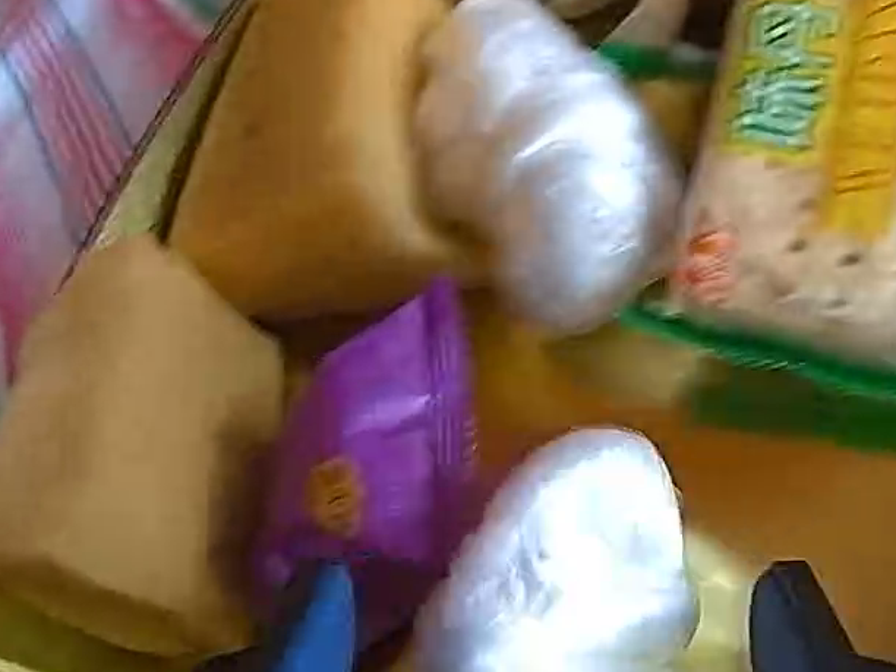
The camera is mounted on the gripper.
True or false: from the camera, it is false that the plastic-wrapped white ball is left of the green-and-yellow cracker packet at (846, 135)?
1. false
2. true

1.

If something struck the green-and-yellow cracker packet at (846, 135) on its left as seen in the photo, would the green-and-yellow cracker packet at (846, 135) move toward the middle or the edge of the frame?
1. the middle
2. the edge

2.

